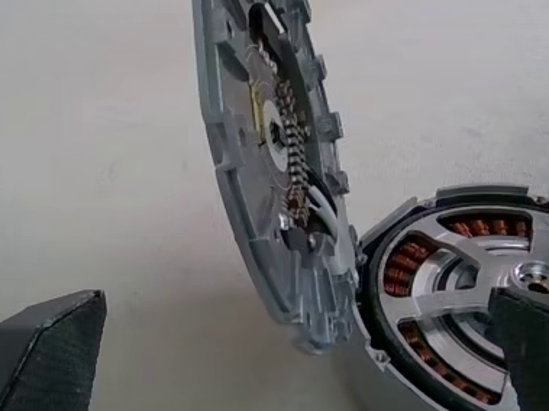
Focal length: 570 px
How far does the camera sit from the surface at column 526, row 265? Somewhere near 0.150 m.
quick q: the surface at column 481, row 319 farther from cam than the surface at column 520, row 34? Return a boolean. False
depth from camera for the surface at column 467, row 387 Close to 0.123 m.
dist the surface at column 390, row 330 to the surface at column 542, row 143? Roughly 0.157 m in a straight line.
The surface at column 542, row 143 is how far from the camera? The depth is 0.256 m.
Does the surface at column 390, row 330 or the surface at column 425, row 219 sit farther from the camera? My answer is the surface at column 425, row 219.
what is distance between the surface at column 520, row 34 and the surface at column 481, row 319 That's roughly 0.267 m.
